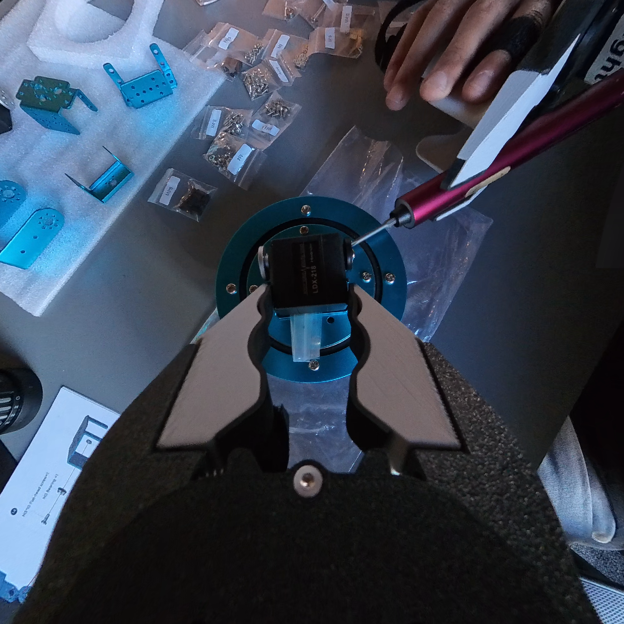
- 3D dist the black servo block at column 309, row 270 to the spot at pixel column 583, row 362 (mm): 250
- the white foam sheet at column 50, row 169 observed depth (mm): 271
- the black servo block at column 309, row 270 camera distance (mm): 141
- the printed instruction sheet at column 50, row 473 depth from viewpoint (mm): 223
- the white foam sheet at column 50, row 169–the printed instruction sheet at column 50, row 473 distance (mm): 293
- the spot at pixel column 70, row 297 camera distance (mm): 251
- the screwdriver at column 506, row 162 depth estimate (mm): 156
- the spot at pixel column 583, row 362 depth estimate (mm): 219
